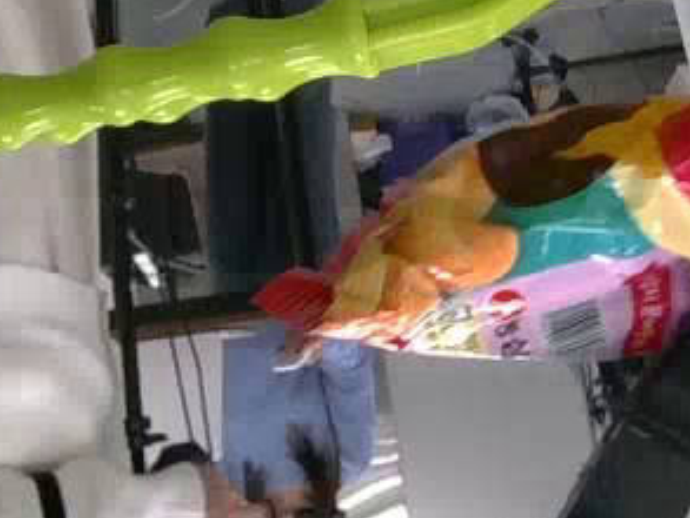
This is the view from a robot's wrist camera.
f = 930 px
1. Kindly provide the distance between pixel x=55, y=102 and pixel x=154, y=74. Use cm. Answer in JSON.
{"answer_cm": 1.7}
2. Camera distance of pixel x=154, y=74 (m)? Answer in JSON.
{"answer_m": 0.144}
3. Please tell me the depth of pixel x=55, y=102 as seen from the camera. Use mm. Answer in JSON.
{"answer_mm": 145}
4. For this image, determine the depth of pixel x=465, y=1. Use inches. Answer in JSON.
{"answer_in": 5.6}
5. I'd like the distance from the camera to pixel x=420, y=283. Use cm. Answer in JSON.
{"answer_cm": 26.3}
